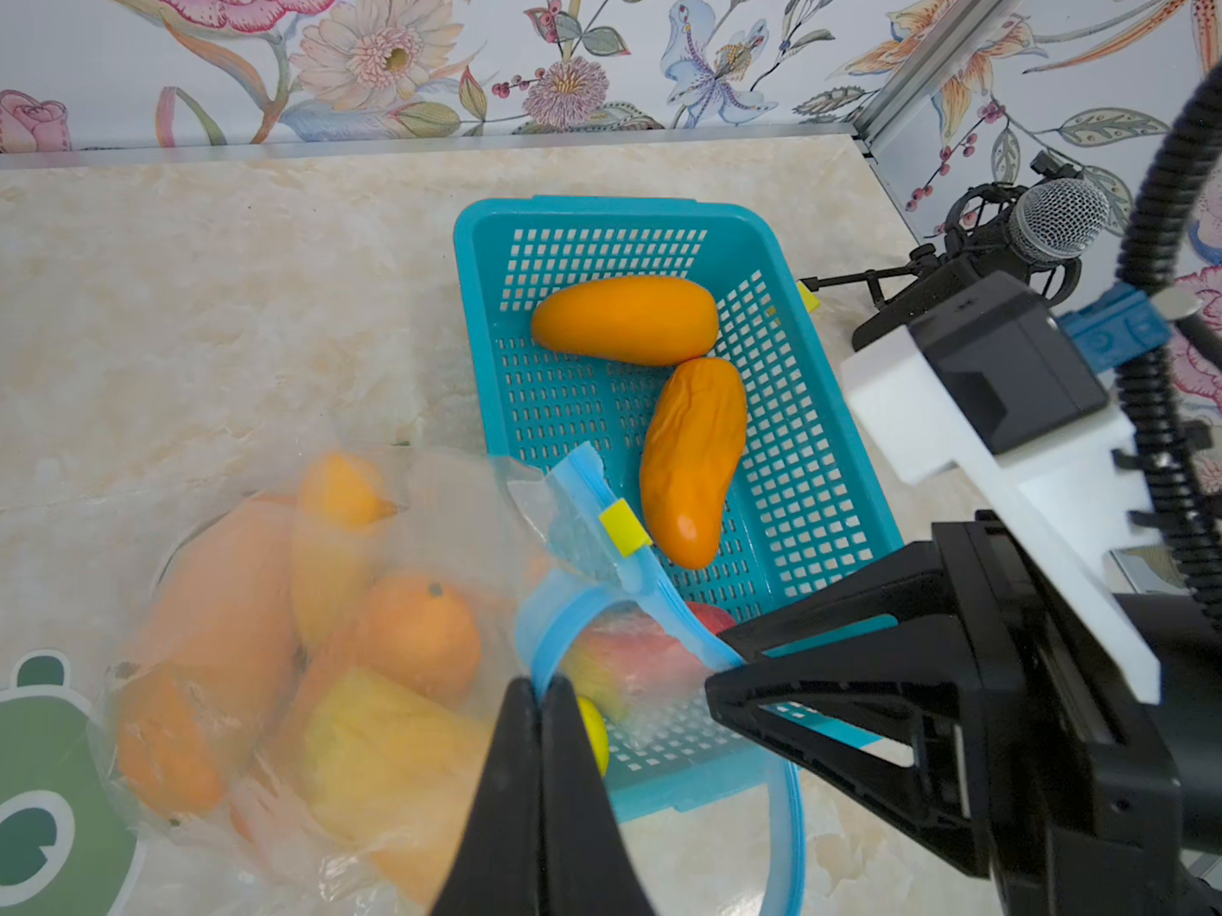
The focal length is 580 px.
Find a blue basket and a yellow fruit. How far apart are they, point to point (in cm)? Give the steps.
Blue basket: at (805, 518), depth ≈ 42.9 cm
Yellow fruit: at (645, 320), depth ≈ 43.9 cm
Gap across the image ≈ 18.1 cm
Depth gap = 43.9 − 42.9 = 1.0 cm
Total distance = √(gap across the image² + depth gap²) = √(18.1² + 1.0²) = 18.1 cm
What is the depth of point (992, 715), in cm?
13.9
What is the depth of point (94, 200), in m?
0.434
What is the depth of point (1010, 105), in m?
0.661
